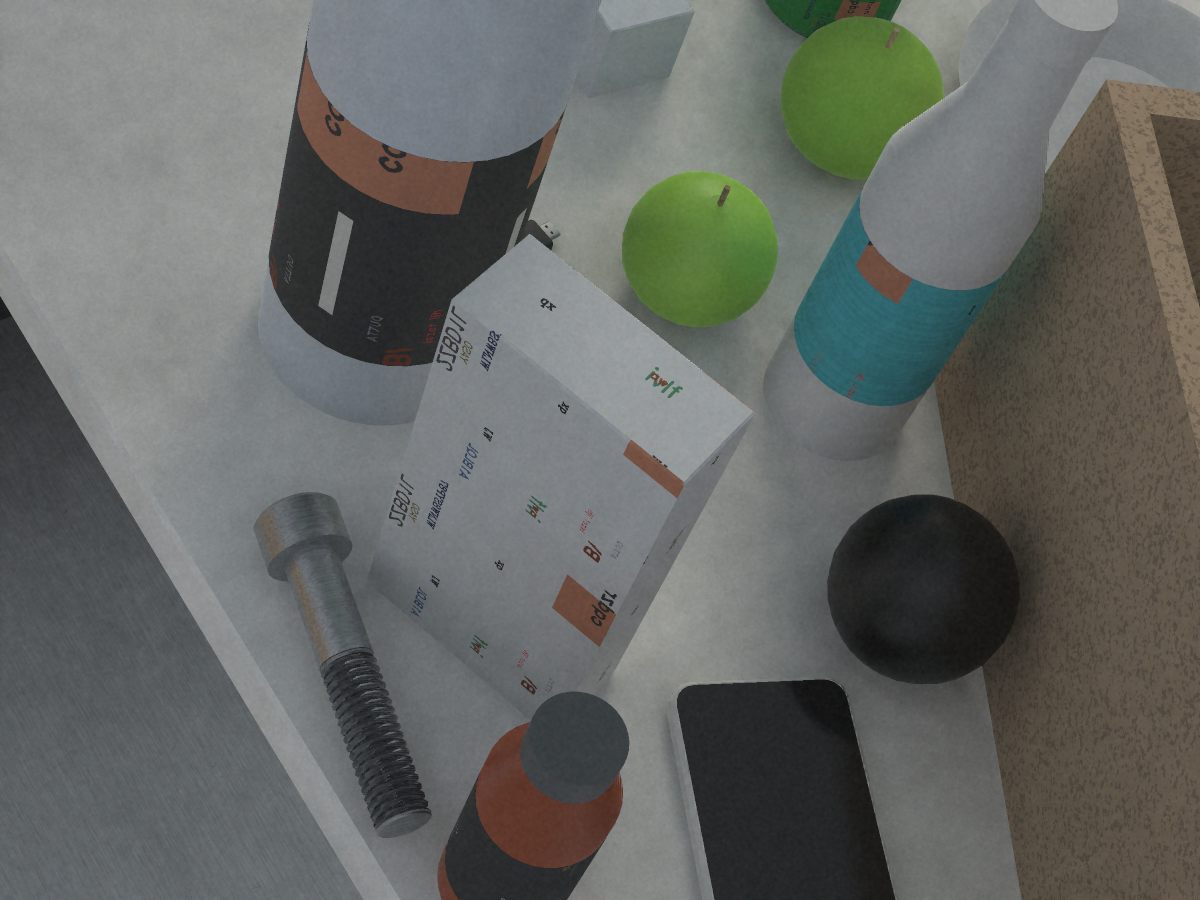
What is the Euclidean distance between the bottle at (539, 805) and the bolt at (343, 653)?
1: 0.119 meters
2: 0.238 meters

1

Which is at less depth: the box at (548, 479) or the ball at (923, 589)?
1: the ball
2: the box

2

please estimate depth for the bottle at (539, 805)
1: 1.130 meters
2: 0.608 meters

2

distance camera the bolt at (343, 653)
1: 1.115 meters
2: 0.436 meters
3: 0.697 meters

3

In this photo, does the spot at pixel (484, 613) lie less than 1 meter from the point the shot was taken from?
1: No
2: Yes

2

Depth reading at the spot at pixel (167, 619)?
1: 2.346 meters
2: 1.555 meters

2

